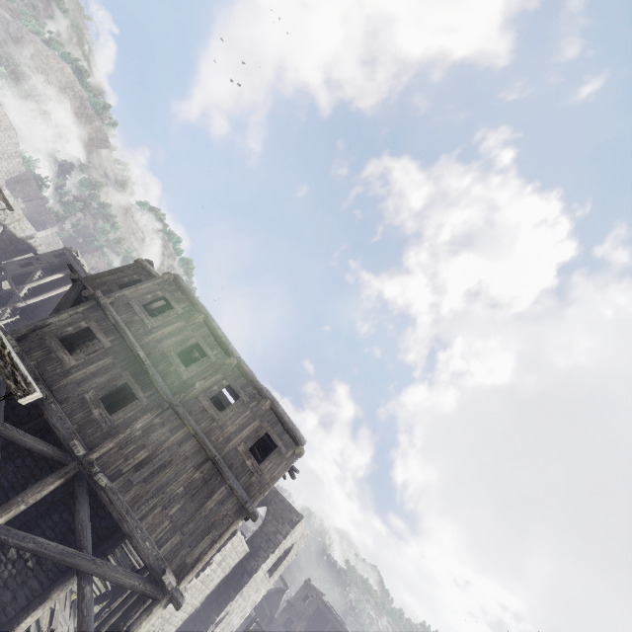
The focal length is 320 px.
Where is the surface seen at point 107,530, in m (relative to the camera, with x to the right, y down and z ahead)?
(-7.07, 7.27, 10.70)

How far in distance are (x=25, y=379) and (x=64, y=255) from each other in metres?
38.6

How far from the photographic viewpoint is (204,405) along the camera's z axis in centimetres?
1155

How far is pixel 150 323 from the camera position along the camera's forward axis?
11977 mm

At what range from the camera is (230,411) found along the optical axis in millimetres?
11859

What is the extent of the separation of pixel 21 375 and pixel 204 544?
8.98 metres

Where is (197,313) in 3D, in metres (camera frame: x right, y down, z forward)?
(-4.83, -0.10, 12.95)

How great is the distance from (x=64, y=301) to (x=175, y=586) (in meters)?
11.2

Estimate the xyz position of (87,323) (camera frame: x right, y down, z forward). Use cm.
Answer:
(-798, 26, 1103)

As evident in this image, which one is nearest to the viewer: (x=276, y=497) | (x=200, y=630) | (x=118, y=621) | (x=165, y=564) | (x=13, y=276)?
(x=165, y=564)

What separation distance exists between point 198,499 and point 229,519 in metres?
1.23

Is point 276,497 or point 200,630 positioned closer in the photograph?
point 200,630

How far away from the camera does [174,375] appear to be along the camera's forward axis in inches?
458

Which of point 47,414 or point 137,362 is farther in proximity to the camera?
point 137,362

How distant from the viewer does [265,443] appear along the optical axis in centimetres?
1427

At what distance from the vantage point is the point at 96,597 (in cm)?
1600

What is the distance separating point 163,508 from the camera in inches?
388

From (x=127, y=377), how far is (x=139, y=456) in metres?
2.63

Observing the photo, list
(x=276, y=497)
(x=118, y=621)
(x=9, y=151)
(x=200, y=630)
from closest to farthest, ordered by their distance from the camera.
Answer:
(x=118, y=621)
(x=200, y=630)
(x=276, y=497)
(x=9, y=151)

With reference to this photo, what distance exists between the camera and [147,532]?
946 cm

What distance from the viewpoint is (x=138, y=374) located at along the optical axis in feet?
36.6

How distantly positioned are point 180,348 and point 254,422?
13.2ft
